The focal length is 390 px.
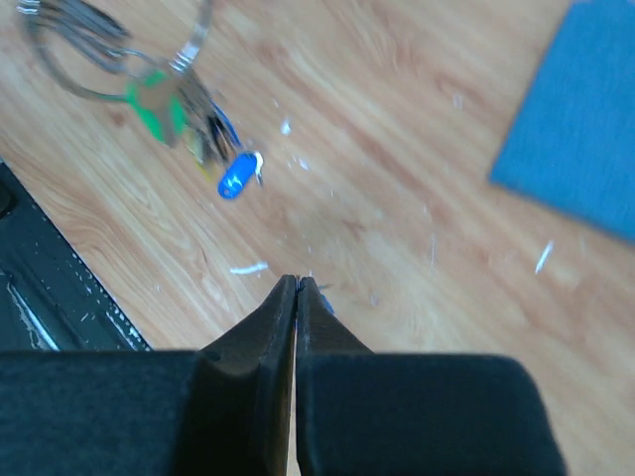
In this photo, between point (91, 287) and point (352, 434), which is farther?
point (91, 287)

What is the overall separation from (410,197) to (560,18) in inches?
8.90

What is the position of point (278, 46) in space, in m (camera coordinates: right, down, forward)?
(-0.036, -0.190, 0.386)

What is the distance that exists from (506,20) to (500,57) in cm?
4.0

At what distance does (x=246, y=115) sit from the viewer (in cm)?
37.4

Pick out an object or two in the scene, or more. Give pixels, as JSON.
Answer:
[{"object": "sliver shows", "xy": [325, 305]}, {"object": "ring", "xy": [94, 59]}, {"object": "green key", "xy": [151, 108]}]

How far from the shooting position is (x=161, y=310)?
0.344 meters

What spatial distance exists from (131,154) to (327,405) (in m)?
0.404

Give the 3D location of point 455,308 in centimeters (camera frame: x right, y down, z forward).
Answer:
(11.7, 6.1, 31.8)

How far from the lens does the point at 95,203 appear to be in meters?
0.373

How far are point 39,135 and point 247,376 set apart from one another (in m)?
0.465

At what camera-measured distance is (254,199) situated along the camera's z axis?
1.167ft

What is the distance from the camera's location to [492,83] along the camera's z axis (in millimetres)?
353

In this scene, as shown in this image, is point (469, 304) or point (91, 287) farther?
point (91, 287)

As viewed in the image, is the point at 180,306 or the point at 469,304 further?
the point at 180,306

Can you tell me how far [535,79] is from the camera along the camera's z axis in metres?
0.335

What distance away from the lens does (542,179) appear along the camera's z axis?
314 millimetres

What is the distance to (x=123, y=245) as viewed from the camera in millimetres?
361
